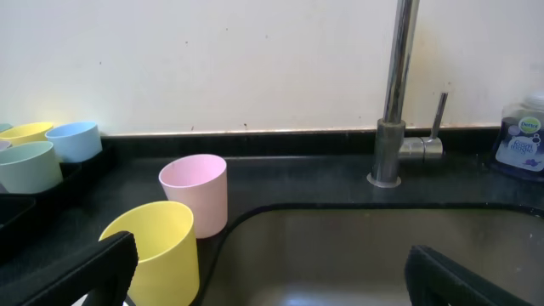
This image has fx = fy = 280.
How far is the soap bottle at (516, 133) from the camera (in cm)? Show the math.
True size: about 11.0 cm
Endpoints: (516, 104), (516, 176)
Apparent size = 176 - 104 = 72 px
Depth = focal length * true size / apparent size = 280 * 11.0 / 72 = 42.8 cm
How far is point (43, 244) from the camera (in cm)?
35.2
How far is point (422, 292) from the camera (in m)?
0.089
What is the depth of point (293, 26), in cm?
44.2
